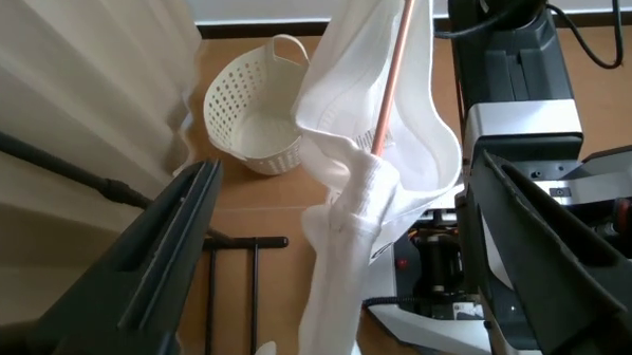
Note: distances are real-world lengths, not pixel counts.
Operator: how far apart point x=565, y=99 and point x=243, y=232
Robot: 1.10 metres.
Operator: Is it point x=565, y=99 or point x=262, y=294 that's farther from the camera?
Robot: Point x=262, y=294.
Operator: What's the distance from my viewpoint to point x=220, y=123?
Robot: 1.23 metres.
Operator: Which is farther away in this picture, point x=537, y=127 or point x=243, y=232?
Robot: Point x=243, y=232.
